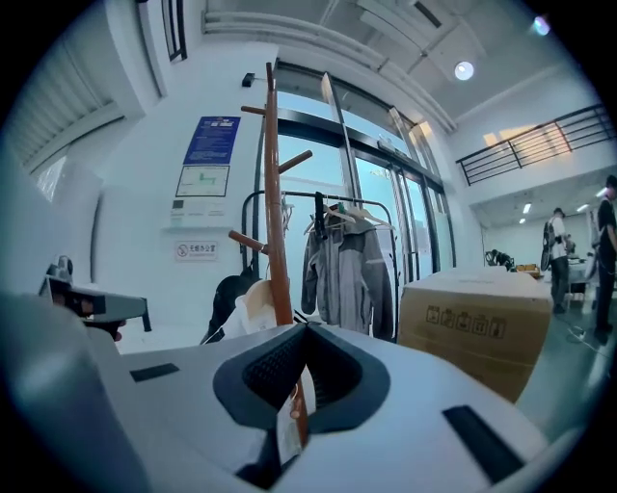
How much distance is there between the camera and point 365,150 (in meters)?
1.632

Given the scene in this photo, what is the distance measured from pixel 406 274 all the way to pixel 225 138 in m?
2.267

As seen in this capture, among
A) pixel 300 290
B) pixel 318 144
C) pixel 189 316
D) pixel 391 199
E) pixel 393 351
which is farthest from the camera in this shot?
pixel 391 199

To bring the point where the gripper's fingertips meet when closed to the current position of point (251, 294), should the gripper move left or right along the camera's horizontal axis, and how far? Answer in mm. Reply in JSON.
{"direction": "left", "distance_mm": 89}

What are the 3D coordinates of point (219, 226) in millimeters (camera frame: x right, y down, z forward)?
(-473, -120, 696)

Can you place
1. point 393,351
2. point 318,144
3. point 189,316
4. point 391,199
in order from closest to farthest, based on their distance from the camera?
point 393,351 → point 189,316 → point 318,144 → point 391,199

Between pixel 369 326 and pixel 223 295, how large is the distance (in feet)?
2.573

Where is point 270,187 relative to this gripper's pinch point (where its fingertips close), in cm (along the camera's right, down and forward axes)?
(-7.0, -17.9, 16.9)

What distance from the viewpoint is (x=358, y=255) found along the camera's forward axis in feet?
2.594

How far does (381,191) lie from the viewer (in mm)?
1671

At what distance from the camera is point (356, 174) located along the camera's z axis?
1453 mm

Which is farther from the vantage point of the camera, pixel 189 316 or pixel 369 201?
pixel 369 201

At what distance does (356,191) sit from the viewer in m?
1.395

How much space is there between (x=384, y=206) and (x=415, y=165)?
1.950m

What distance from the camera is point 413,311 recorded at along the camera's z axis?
32.0cm

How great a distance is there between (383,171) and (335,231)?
1.597m

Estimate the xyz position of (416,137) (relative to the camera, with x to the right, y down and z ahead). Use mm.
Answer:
(2741, -2848, 2619)

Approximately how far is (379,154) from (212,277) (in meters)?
2.329

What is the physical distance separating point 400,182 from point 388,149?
0.510 metres

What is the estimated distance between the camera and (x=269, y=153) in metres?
0.286

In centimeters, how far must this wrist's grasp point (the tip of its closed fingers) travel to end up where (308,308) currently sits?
95.0

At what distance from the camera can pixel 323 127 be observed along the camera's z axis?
1351mm

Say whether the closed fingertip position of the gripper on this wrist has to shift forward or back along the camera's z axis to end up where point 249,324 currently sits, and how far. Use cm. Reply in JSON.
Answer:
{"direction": "forward", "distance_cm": 9.3}

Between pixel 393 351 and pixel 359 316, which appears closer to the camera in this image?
pixel 393 351

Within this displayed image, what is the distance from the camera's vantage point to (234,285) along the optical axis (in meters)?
0.617

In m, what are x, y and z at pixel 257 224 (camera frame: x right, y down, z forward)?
(-0.369, -0.179, 1.016)
